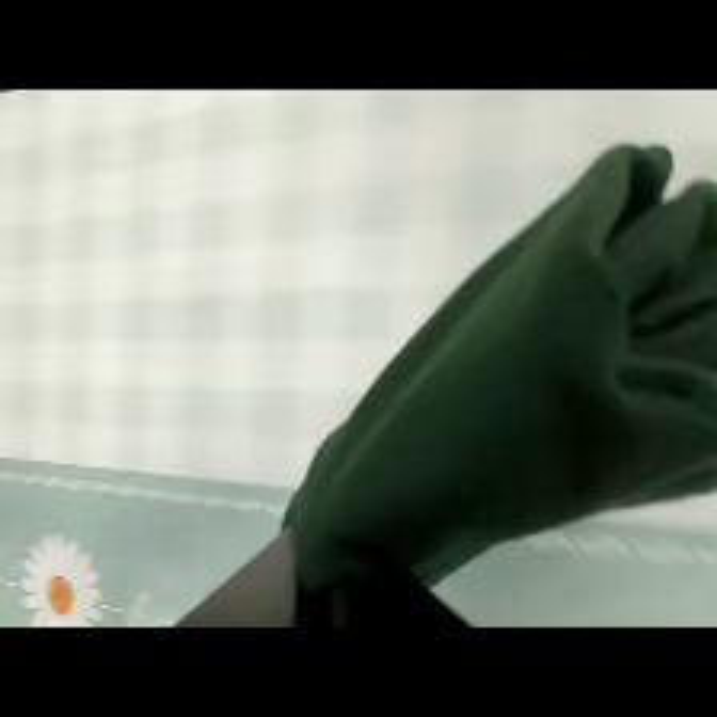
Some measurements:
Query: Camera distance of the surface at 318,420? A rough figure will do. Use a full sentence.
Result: From the lens, the surface at 318,420 is about 0.57 meters away.
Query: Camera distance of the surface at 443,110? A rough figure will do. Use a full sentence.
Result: From the lens, the surface at 443,110 is about 0.51 meters away.
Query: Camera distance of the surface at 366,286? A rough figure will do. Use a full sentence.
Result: From the lens, the surface at 366,286 is about 0.54 meters away.
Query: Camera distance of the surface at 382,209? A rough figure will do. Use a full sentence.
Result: From the lens, the surface at 382,209 is about 0.53 meters away.
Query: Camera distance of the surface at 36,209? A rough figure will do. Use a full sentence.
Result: From the lens, the surface at 36,209 is about 0.73 meters away.
